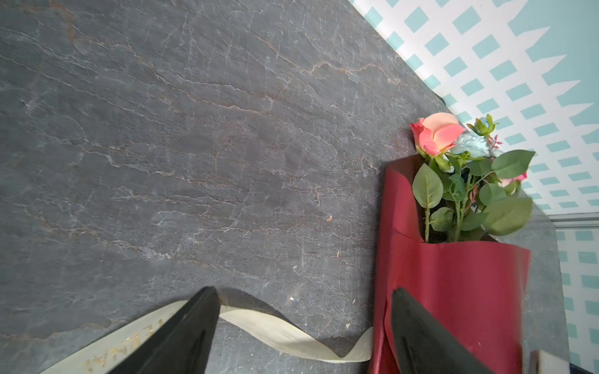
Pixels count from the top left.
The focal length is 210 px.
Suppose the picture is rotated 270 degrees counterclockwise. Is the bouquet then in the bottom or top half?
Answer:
Bottom
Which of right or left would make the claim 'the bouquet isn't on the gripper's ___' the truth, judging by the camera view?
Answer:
Left
